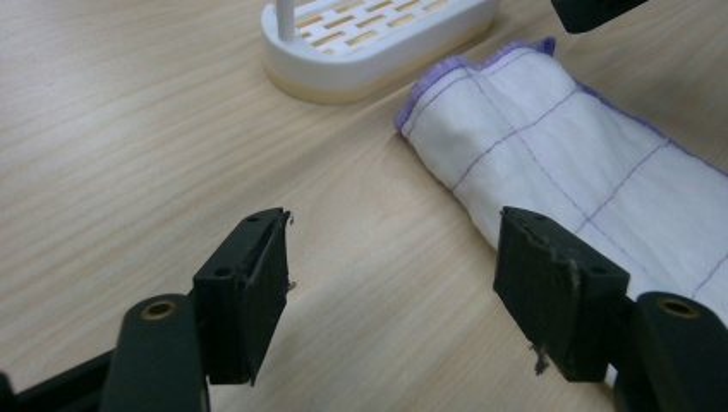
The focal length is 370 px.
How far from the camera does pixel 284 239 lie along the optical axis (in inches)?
3.65

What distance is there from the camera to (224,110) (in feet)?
0.576

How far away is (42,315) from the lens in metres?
0.117

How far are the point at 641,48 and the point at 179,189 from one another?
0.300m

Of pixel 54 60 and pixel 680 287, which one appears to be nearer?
pixel 680 287

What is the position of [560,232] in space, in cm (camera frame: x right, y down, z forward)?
(4.4, 0.6, 8.2)

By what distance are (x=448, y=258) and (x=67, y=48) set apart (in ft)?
0.696

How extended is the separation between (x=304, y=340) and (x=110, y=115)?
5.26 inches

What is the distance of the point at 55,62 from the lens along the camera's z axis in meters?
0.180

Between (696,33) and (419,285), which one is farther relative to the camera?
(696,33)

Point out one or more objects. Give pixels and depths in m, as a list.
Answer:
- cloth (584, 162): 0.158 m

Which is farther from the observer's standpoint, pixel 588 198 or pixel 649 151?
pixel 649 151

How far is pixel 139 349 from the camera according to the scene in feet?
0.182

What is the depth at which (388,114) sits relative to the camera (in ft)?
0.615

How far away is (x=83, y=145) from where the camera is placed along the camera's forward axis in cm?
15.5

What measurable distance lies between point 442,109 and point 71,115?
0.161m

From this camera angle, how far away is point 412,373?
12.1 centimetres

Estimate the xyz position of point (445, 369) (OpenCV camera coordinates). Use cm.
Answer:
(2.7, 5.4, 12.3)
